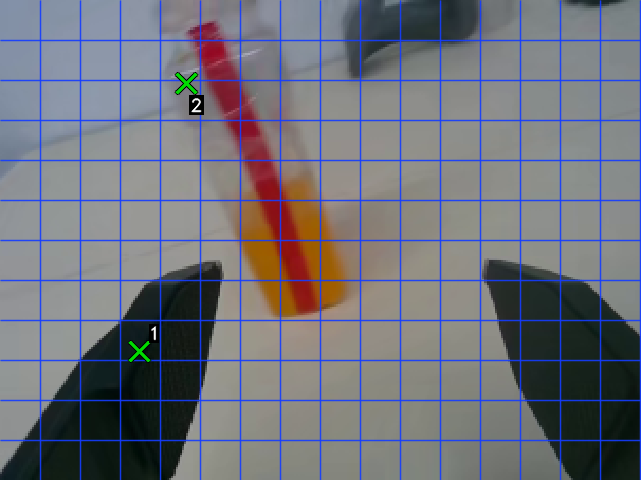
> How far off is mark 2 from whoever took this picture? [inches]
about 5.5 in
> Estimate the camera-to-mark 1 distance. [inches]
about 2.4 in
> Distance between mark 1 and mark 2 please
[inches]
about 4.4 in
